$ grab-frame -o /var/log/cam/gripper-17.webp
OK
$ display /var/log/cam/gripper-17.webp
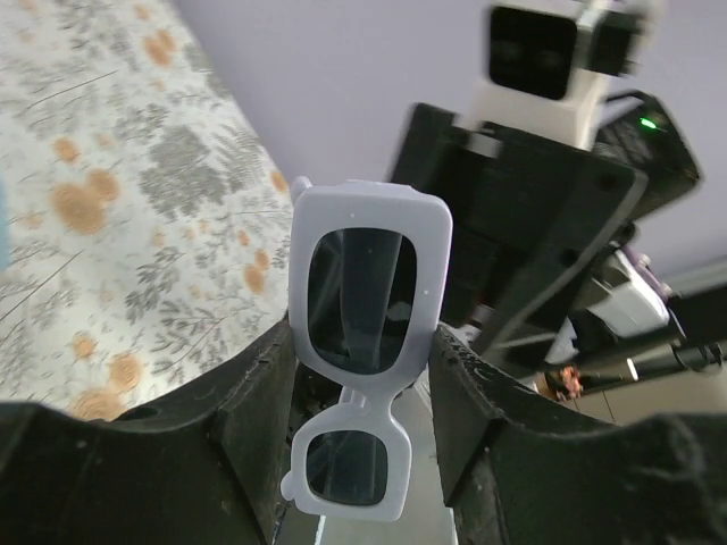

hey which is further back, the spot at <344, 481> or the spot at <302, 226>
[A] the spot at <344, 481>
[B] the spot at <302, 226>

A

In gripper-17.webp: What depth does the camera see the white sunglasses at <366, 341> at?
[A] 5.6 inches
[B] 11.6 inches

A

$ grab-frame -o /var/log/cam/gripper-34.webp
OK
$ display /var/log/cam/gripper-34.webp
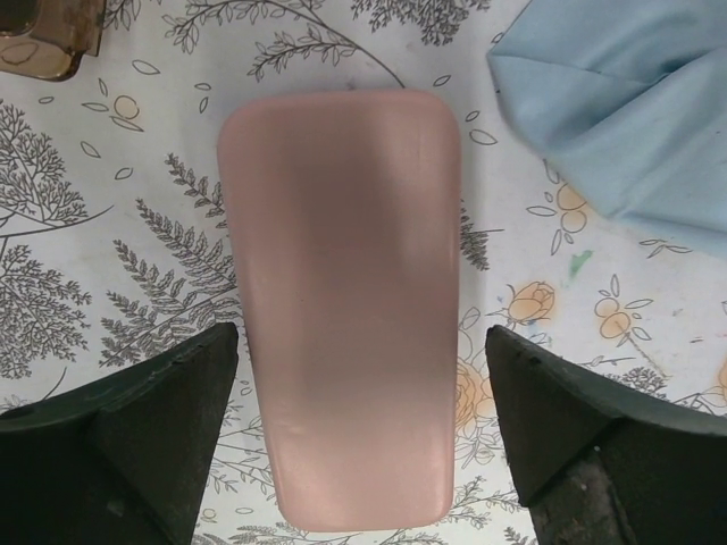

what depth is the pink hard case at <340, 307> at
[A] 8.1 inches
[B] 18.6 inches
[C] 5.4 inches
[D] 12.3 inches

C

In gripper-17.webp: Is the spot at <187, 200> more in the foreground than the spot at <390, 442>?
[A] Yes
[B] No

B

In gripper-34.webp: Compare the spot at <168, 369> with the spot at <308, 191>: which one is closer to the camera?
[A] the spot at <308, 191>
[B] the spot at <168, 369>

B

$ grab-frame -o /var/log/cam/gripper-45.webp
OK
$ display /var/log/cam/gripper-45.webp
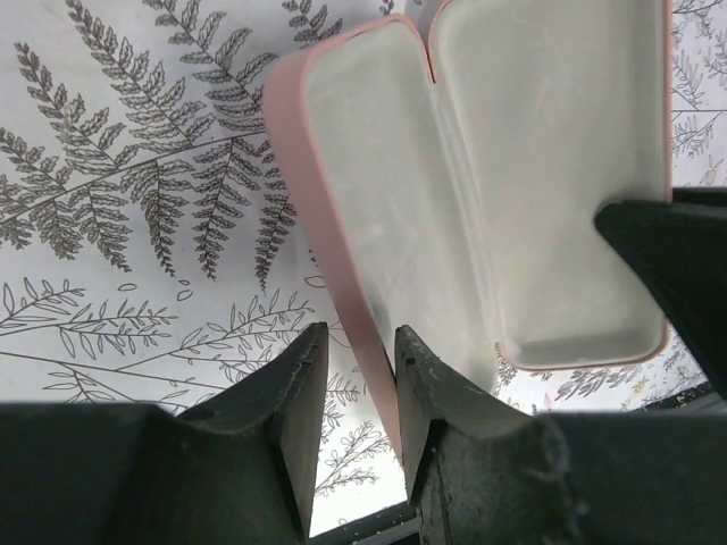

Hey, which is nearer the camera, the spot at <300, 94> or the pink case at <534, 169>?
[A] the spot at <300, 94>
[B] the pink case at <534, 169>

A

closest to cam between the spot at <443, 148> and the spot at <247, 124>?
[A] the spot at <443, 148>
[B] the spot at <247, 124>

B

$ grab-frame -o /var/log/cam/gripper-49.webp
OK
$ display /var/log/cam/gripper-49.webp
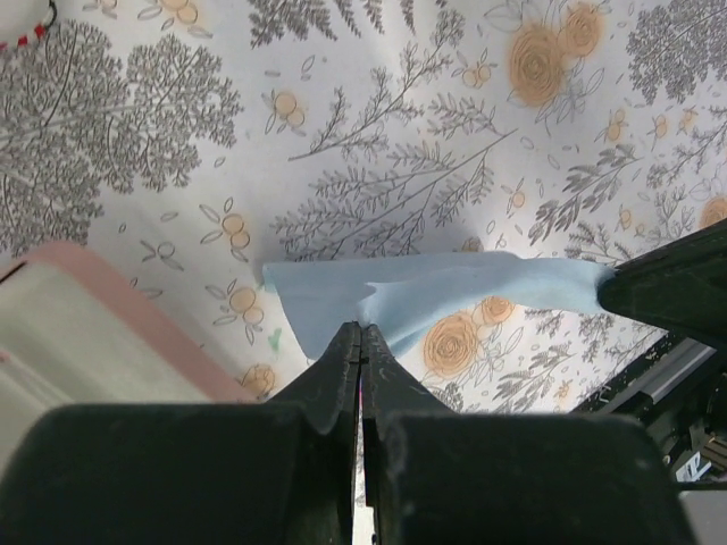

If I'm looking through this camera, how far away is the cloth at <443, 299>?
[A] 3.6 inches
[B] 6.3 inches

B

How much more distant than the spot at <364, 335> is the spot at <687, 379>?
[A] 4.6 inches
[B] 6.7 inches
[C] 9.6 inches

C

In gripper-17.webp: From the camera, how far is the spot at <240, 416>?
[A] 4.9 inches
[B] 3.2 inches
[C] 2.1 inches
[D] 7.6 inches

B

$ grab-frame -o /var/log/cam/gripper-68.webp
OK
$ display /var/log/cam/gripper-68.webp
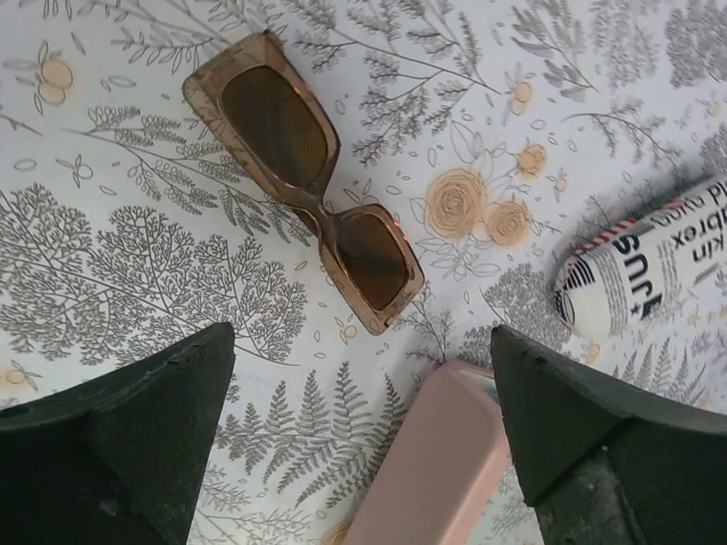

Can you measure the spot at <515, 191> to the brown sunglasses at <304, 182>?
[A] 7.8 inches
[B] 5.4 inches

B

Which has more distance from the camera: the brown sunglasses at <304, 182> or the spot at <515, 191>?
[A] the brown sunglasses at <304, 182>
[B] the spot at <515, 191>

B

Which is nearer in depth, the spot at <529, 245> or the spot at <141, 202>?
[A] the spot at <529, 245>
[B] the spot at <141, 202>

B

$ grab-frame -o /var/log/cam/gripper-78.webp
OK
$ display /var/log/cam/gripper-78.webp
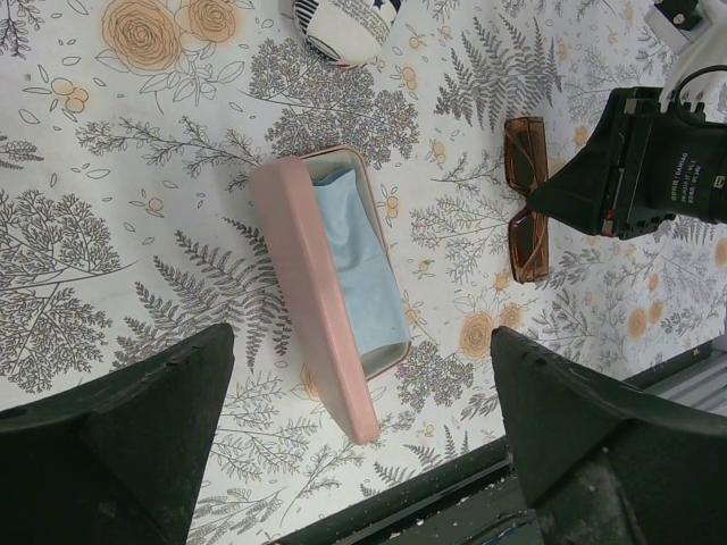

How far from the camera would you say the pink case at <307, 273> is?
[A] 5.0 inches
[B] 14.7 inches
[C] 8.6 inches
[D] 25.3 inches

C

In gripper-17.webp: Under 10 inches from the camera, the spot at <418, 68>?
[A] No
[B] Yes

A

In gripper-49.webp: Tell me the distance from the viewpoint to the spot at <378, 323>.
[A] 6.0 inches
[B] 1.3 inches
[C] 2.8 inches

A

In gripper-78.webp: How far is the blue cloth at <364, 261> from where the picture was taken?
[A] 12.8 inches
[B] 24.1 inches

A

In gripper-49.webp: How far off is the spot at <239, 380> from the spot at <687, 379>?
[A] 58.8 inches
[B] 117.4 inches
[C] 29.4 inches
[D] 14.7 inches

D

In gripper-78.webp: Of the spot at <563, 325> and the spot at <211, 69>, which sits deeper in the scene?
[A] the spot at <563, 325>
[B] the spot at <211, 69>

A

